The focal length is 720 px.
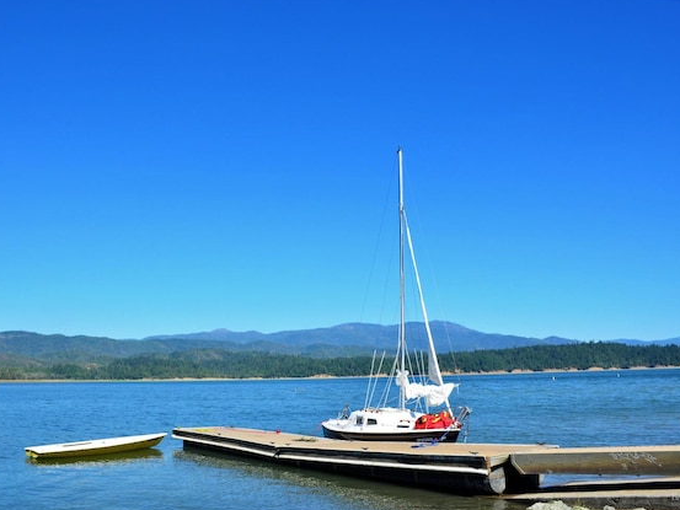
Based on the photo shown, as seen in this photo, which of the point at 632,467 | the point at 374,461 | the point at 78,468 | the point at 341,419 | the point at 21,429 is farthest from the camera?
the point at 21,429

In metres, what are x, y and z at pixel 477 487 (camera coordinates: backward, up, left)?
(-28.27, -9.09, -5.37)

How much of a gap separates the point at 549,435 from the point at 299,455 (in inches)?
838

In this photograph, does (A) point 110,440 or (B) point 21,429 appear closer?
(A) point 110,440

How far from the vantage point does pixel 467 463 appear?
28.5m

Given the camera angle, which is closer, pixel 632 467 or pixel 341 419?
pixel 632 467

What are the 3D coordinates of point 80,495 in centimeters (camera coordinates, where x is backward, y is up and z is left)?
(-3151, -1067, 1147)

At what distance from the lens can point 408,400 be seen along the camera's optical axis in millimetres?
46544

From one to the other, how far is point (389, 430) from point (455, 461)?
39.3 feet

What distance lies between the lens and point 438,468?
29.4 meters

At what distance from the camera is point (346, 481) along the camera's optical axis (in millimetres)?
33116

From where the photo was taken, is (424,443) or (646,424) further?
(646,424)

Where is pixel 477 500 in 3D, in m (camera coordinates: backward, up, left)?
(-27.62, -9.40, -5.25)

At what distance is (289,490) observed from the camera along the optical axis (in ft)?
103

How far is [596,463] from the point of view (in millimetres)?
26401

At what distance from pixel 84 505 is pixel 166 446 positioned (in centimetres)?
1981

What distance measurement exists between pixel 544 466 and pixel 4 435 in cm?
4930

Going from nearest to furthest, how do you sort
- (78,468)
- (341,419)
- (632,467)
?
1. (632,467)
2. (78,468)
3. (341,419)

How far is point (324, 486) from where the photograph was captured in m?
32.2

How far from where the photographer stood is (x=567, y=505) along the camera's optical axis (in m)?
23.8

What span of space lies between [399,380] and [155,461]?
15.2 m

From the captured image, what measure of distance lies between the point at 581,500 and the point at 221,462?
71.9 ft

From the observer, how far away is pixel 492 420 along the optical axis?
66086mm
